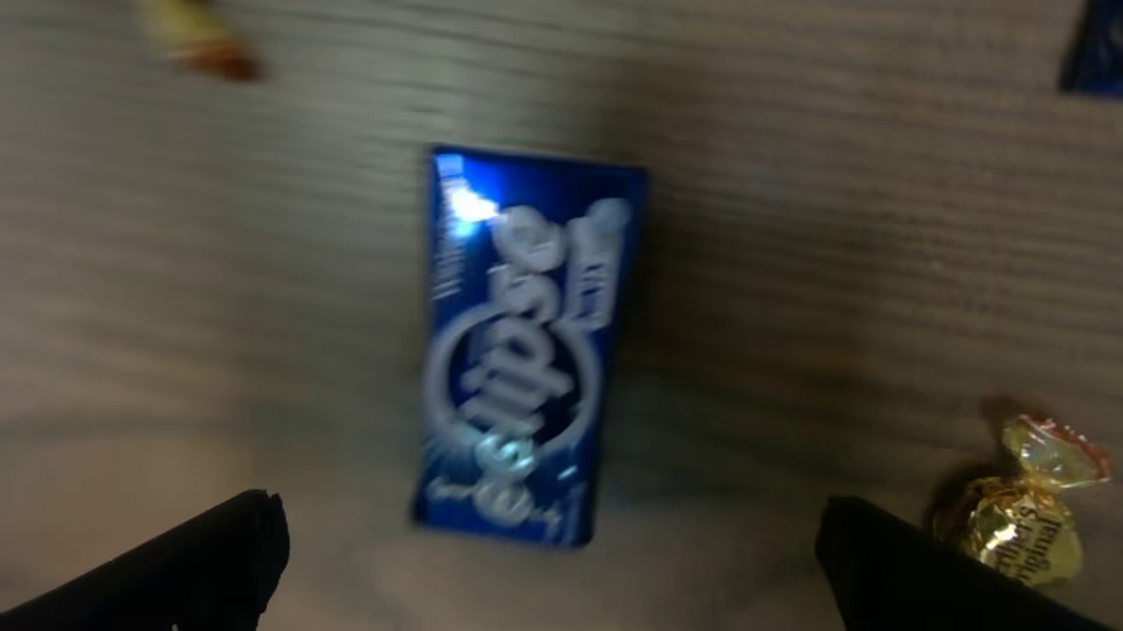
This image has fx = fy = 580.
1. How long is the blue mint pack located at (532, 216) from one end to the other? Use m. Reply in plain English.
The true length of the blue mint pack located at (532, 216), not its pixel size, is 0.073 m.
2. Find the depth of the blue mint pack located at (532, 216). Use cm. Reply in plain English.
From the viewpoint of this photo, the blue mint pack located at (532, 216) is 9.9 cm away.
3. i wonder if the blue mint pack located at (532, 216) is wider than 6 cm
no
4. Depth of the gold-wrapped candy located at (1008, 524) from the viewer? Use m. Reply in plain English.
The gold-wrapped candy located at (1008, 524) sits 0.123 m from the camera.
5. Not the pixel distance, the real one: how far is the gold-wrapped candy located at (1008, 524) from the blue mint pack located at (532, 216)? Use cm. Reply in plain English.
As the crow flies, the gold-wrapped candy located at (1008, 524) to the blue mint pack located at (532, 216) is 12.1 cm.
